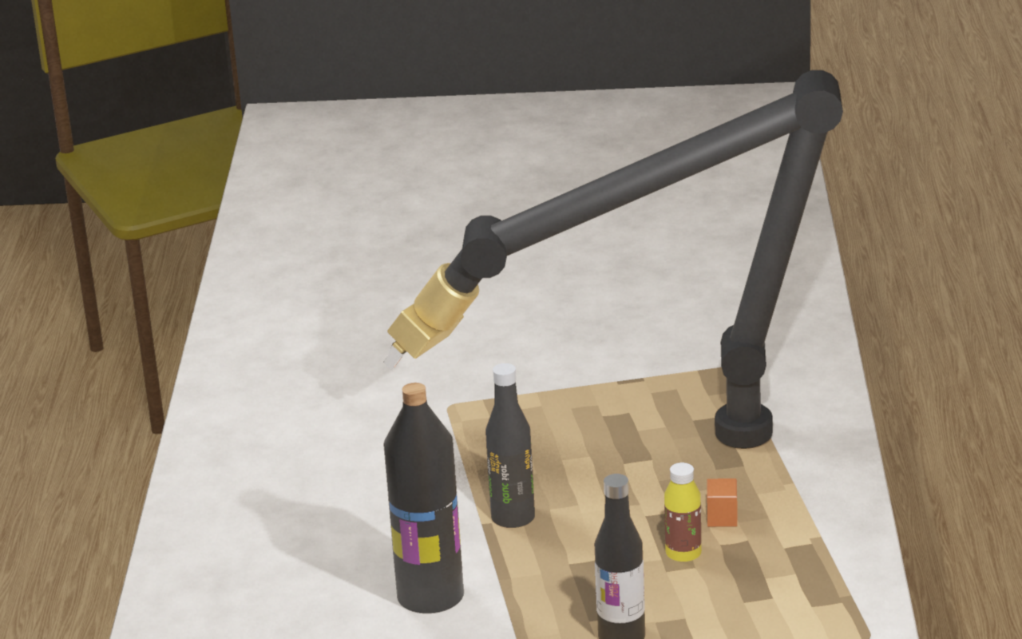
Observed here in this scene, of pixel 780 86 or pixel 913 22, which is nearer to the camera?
pixel 780 86

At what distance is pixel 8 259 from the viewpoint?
572.3 cm

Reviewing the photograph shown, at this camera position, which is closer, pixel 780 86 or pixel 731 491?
pixel 731 491

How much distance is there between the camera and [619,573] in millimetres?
3133

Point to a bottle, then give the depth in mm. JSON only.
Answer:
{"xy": [509, 454], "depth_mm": 3378}

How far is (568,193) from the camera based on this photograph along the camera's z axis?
340.2cm

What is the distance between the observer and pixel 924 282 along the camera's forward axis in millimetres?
5415

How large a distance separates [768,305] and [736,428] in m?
0.193

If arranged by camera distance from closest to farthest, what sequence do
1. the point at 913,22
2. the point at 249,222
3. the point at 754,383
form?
the point at 754,383 → the point at 249,222 → the point at 913,22

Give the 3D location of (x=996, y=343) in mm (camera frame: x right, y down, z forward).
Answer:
(986, 49, 5175)

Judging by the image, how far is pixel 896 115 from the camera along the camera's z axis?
614.5 centimetres

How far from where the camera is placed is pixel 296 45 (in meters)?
4.637

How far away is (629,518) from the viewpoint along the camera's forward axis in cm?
312.1

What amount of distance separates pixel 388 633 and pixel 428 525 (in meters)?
0.152

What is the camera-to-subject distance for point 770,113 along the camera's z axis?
3341 millimetres

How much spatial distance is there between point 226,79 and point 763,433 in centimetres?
253.5

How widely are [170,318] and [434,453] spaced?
2.372 m

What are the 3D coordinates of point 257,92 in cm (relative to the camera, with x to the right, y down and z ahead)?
(-46.6, -41.7, 468.5)
